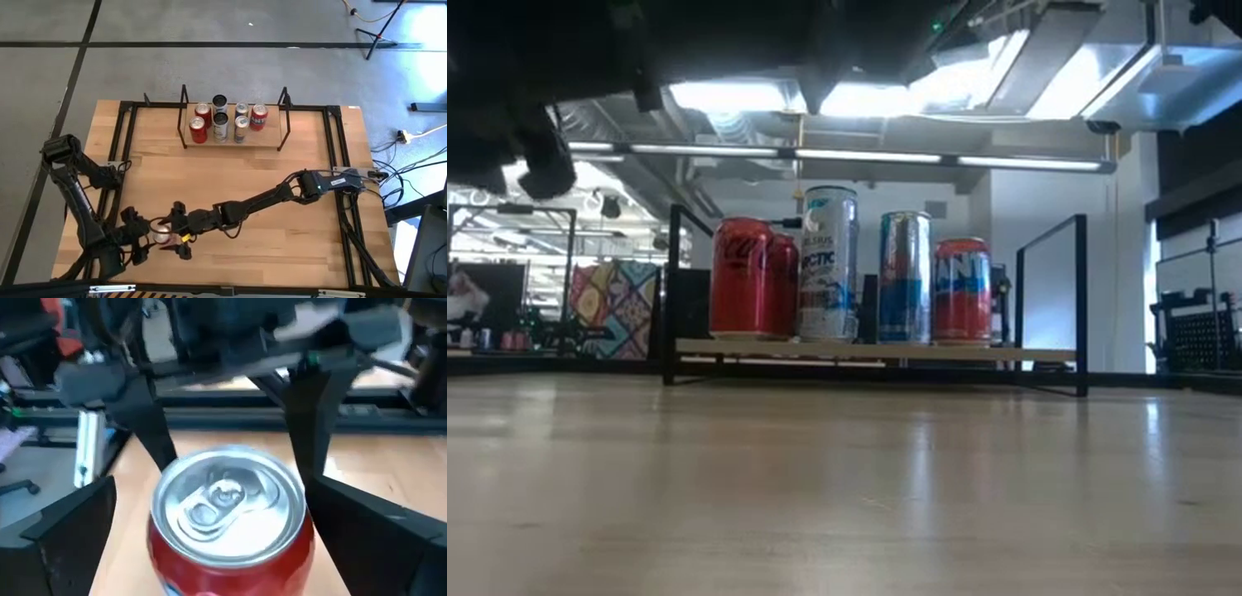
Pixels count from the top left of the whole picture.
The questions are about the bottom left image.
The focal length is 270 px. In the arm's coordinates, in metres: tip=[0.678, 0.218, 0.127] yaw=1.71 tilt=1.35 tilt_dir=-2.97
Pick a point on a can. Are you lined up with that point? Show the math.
Can: pixel (228, 521)
Where the gripper would land if it went straight down: (210, 491)
Gap right in the image ≈ 0.005 m
Gap up in the image ≈ -0.014 m
Image right, in the arm's axes = (cos(yaw), sin(yaw)) = (cos(1.71), sin(1.71)) = (-0.139, 0.990)
Image up, in the arm's axes = (-sin(yaw), cos(yaw)) = (-0.990, -0.139)
Move = gap right * image right + gap up * image up = 0.005 * (-0.139, 0.990) + (-0.014) * (-0.990, -0.139) = (0.013, 0.007) m
Goal = tip + move = (0.678, 0.218) + (0.013, 0.007) = (0.691, 0.225) m
Distance to move = sqrt(0.013^2 + 0.007^2) = 0.015 m
Lined up (within 0.02 m)? 0.015 < 0.02, so yes
